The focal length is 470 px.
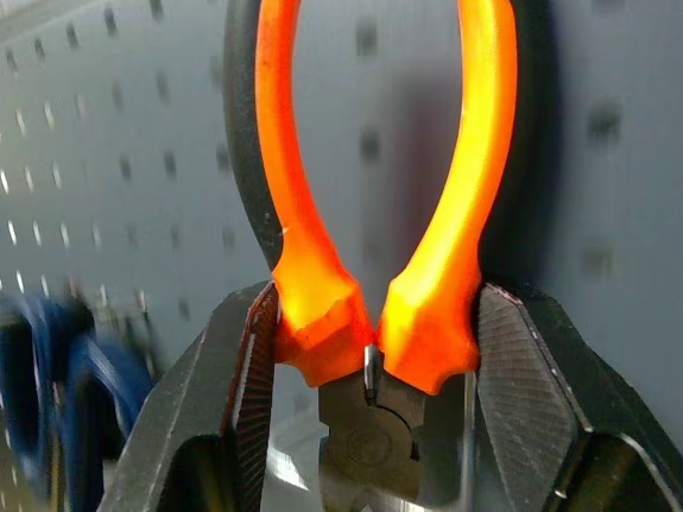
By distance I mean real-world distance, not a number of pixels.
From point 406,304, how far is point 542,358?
0.023 metres

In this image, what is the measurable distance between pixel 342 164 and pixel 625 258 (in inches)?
2.46

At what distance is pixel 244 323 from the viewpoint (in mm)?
77

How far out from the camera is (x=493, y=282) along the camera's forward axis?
8.5 cm

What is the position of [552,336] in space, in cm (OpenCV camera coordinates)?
(3.1, 1.2, 7.0)

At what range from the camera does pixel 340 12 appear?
0.106 metres

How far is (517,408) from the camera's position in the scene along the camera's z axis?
0.073m

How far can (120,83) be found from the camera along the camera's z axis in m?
0.144

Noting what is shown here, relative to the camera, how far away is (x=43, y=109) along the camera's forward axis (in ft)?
0.550

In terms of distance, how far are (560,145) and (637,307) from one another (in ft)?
0.110

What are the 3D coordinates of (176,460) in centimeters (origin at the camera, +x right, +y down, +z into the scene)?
(-2.1, 2.6, 5.7)

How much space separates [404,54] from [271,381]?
0.235 ft

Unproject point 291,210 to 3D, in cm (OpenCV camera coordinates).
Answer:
(-0.9, -0.8, 8.1)

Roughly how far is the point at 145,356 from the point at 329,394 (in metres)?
0.098

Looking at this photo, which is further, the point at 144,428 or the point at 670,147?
the point at 670,147

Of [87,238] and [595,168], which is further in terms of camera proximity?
[87,238]

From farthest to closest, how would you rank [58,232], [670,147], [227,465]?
[58,232] → [670,147] → [227,465]

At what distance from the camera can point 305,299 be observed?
83 mm

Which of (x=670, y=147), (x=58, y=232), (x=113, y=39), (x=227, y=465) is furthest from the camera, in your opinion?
(x=58, y=232)

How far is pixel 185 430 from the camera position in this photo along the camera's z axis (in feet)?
0.195

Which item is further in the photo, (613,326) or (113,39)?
(113,39)

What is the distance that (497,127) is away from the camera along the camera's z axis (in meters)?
0.080
